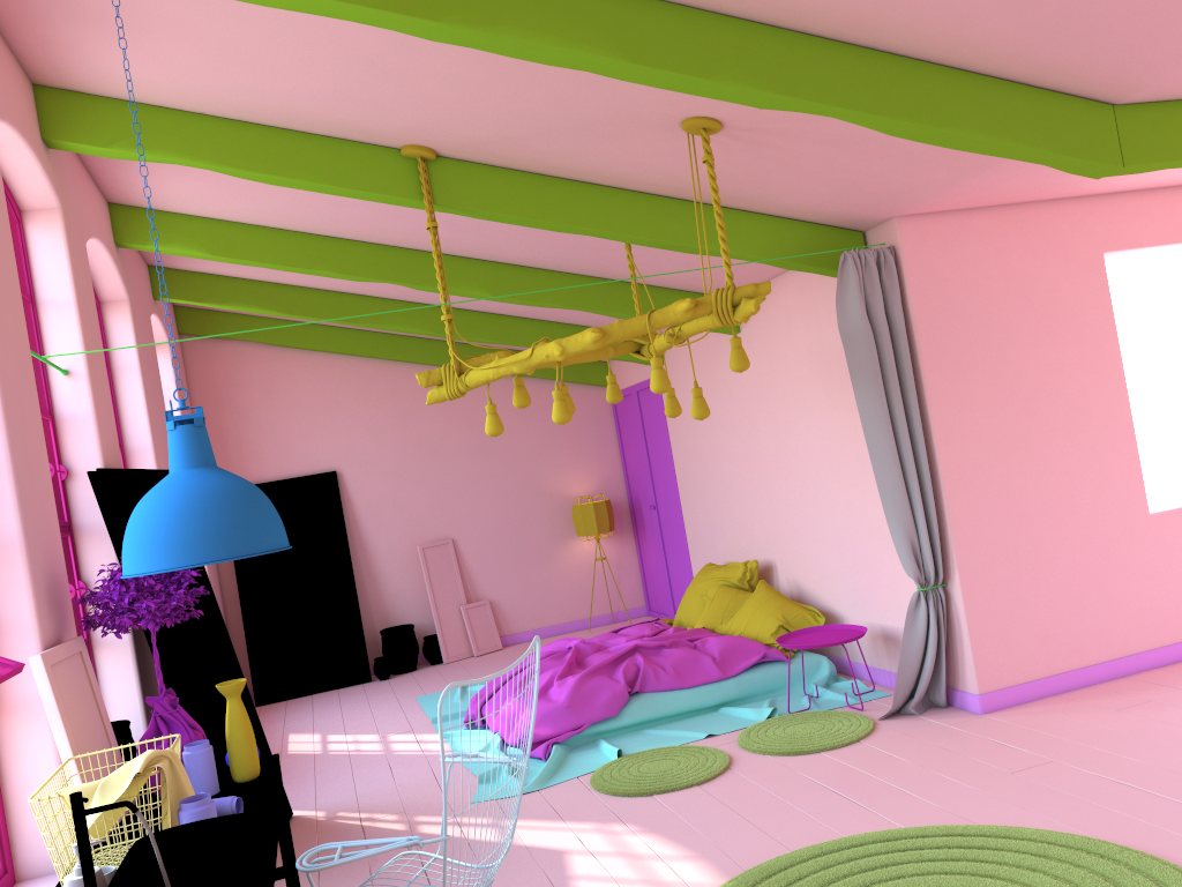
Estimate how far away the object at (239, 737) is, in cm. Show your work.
Endpoints: (230, 680), (247, 782)
Real size ≈ 40.3 cm
Size in the image = sqrt((247 - 230)^2 + (782 - 680)^2) = 103 px
Focal length ≈ 1020 px
Depth = focal length * real size / size in the image = 1020 * 40.3 / 103 = 399.1 cm
